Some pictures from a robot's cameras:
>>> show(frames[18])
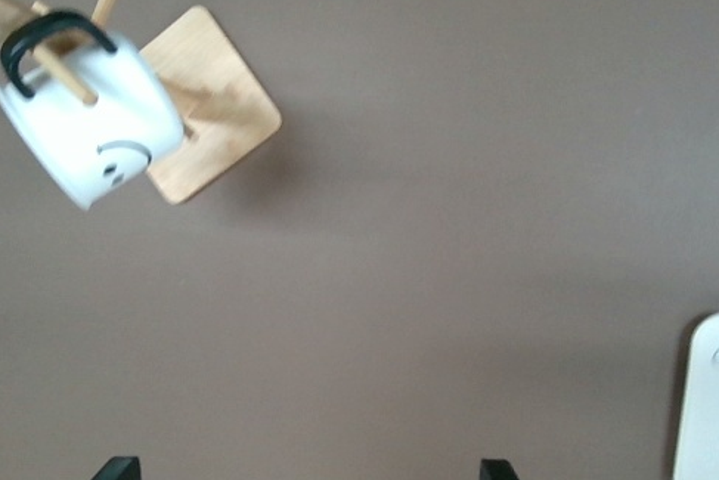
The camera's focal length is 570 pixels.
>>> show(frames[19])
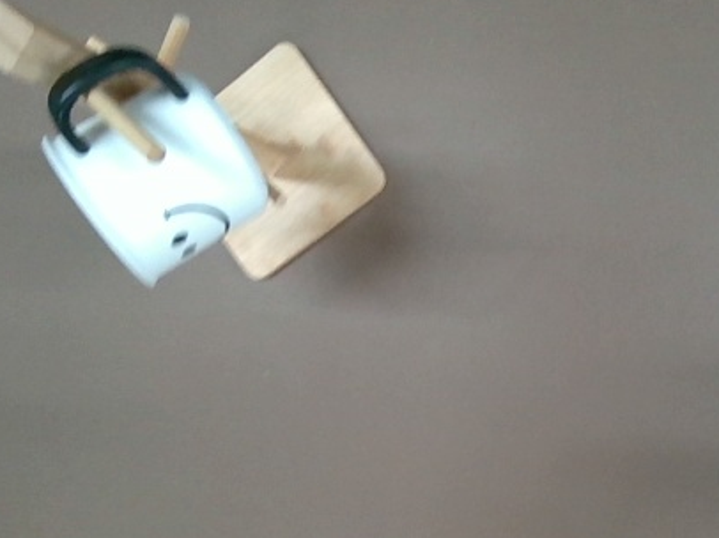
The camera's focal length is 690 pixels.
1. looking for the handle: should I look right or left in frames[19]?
left
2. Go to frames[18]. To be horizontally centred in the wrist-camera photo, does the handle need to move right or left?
right
